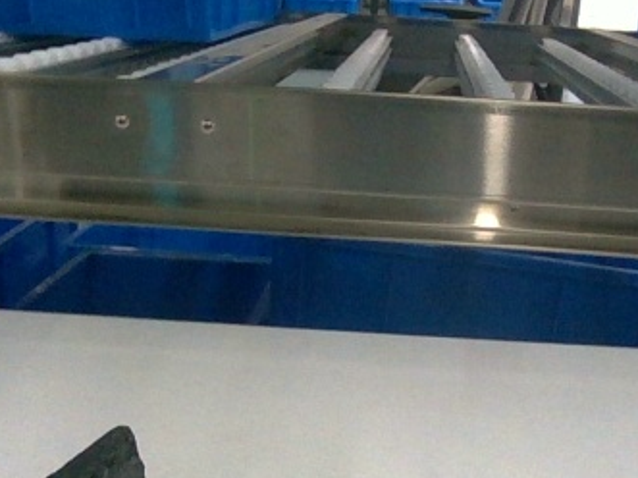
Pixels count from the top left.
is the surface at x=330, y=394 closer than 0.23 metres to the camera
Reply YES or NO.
NO

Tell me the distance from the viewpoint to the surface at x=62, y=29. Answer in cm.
99.0 centimetres

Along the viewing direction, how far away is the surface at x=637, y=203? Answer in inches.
19.7 inches

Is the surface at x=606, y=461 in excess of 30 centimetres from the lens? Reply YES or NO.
YES

